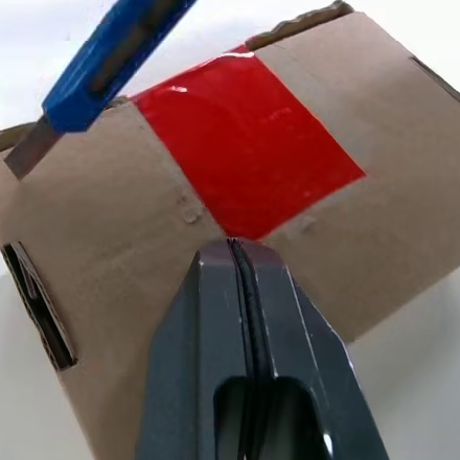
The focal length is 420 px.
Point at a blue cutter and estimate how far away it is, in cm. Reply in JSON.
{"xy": [156, 0], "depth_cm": 8.2}
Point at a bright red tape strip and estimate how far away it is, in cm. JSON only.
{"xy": [258, 159], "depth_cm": 12.2}
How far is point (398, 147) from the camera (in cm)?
12.6
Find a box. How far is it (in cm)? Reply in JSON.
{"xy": [316, 143], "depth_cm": 12.5}
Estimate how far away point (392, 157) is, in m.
0.124
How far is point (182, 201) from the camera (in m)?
0.111
